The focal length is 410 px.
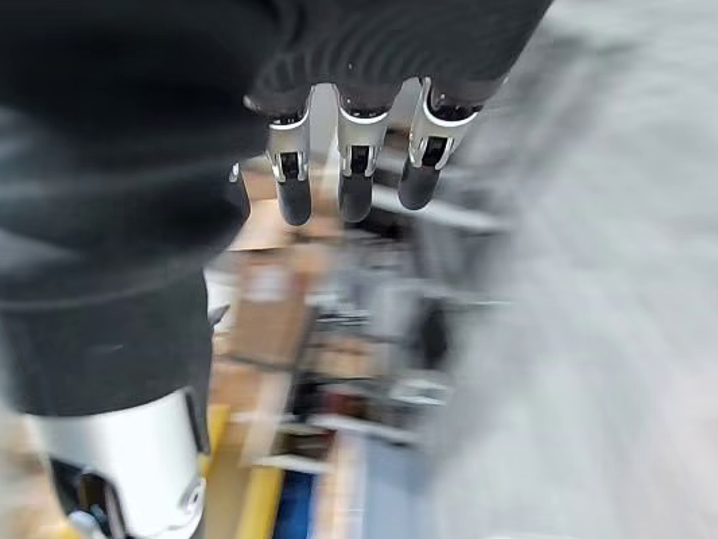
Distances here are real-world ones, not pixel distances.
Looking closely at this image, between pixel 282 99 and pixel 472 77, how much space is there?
0.038m

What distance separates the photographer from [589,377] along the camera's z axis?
3.227 ft

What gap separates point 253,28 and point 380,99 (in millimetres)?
76

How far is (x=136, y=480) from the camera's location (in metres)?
0.100

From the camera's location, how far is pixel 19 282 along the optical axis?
0.057 m

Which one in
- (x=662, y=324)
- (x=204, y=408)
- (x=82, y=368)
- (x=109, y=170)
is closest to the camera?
(x=109, y=170)

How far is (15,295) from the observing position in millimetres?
59

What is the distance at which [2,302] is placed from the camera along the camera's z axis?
0.059 metres

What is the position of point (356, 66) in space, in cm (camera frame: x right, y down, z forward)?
(-0.1, -3.3, 6.7)

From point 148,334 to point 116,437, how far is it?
1.18 inches

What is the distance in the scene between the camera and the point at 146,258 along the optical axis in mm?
64

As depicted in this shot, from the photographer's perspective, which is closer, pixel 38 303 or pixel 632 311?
pixel 38 303

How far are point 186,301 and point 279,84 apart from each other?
46mm

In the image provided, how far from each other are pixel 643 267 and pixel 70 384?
107.7cm

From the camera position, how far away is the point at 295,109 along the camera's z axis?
106mm

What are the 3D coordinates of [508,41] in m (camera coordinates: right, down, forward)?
(0.024, -0.036, 0.068)

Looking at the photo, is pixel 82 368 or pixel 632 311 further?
pixel 632 311

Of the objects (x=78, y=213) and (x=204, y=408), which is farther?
(x=204, y=408)

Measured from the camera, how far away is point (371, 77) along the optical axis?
0.230 feet

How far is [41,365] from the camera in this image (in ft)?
0.231

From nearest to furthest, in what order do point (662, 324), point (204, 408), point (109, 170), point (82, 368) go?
point (109, 170), point (82, 368), point (204, 408), point (662, 324)

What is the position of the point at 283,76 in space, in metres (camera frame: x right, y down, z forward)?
(-0.012, -0.032, 0.066)
